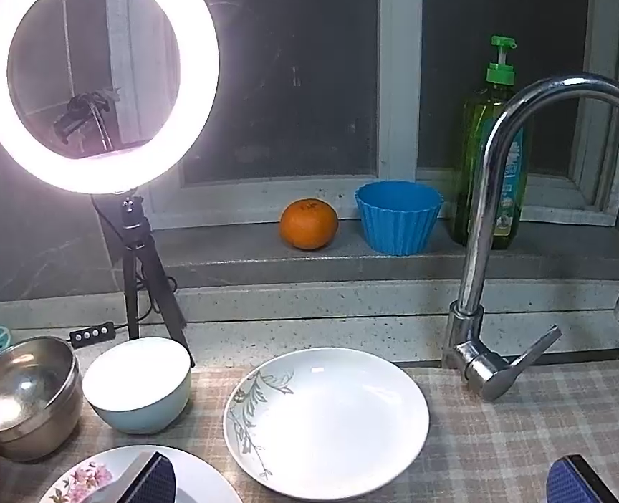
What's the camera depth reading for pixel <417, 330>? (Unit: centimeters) 56.6 cm
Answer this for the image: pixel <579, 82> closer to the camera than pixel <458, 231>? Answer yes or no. yes
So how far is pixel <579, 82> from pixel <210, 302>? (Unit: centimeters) 50.6 cm
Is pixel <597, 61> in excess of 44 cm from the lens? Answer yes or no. yes
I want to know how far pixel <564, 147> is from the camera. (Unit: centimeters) 66.1 cm
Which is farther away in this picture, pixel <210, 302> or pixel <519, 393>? pixel <210, 302>
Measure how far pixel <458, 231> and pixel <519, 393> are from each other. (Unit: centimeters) 25.1 cm
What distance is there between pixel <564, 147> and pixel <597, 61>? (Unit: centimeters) 16.9 cm
